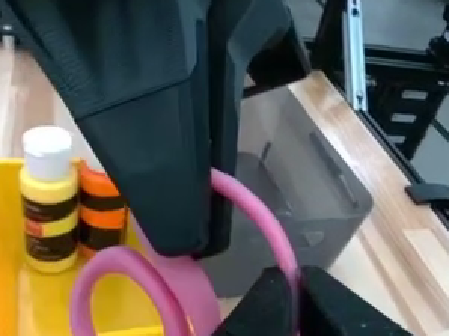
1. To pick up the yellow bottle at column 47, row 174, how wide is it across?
I'd estimate 3.1 cm.
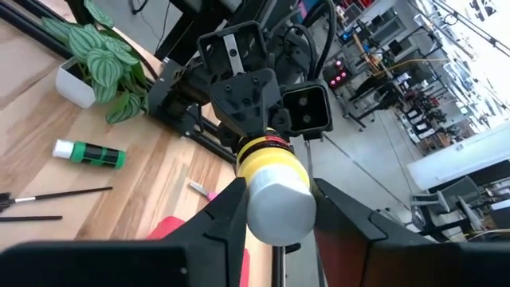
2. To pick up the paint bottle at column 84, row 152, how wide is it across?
I'd estimate 3.2 cm.
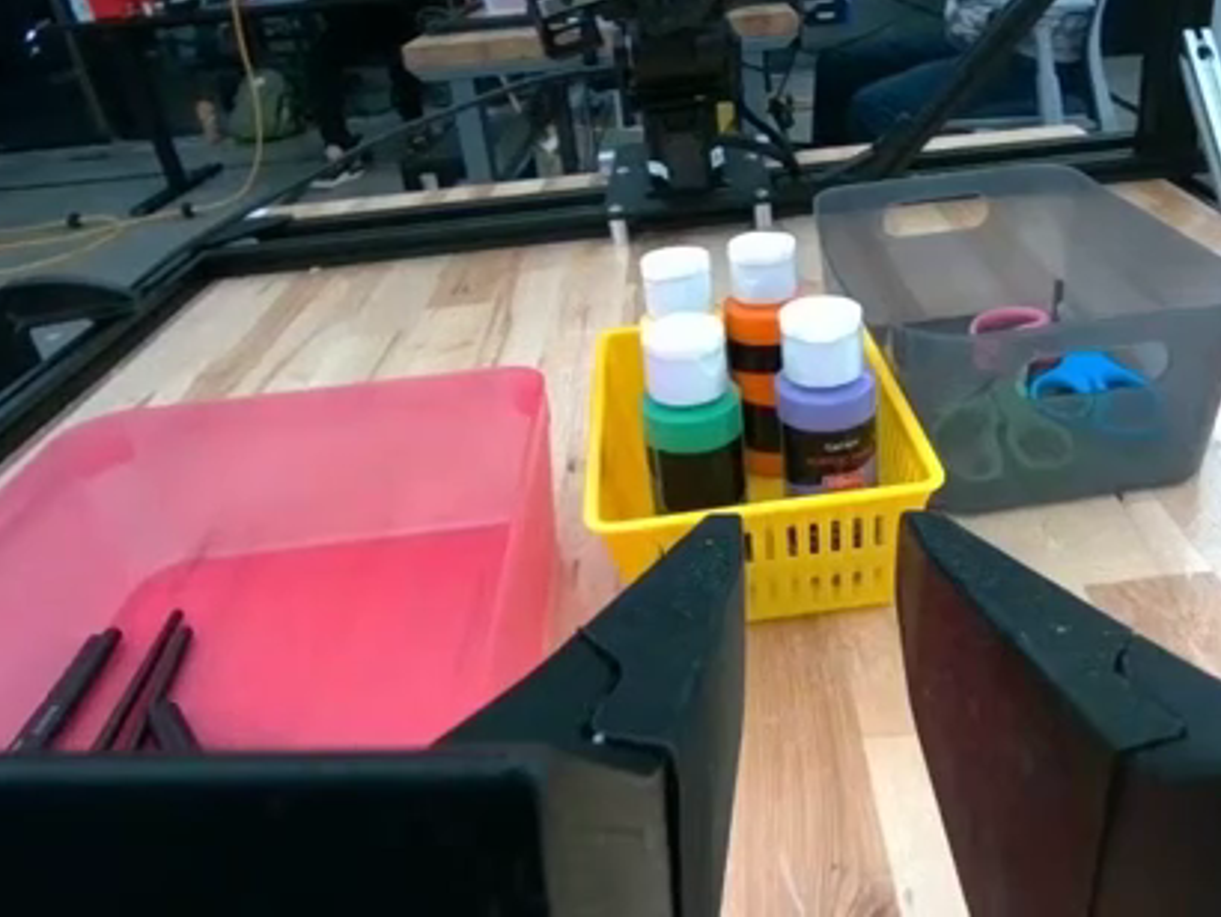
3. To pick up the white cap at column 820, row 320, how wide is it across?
I'd estimate 2.5 cm.
